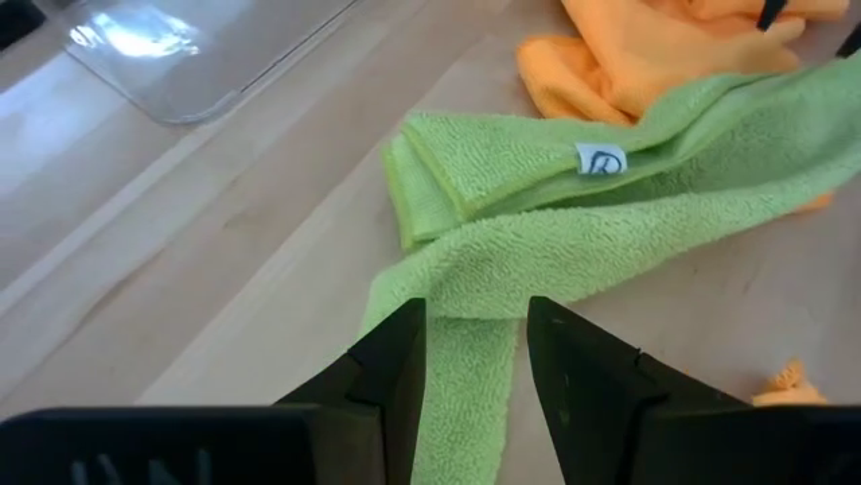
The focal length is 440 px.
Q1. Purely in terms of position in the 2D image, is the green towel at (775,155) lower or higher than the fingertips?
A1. The green towel at (775,155) is higher in the 2D image.

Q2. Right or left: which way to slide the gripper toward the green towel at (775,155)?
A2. Right, judging by the image.

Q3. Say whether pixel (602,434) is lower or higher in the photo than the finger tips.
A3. Pixel (602,434) is lower in the photo.

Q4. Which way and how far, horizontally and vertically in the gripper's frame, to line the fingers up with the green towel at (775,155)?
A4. Move the gripper 14.4 cm right and 2.7 cm up.

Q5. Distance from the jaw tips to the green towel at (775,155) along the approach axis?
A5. 10.2 cm more.

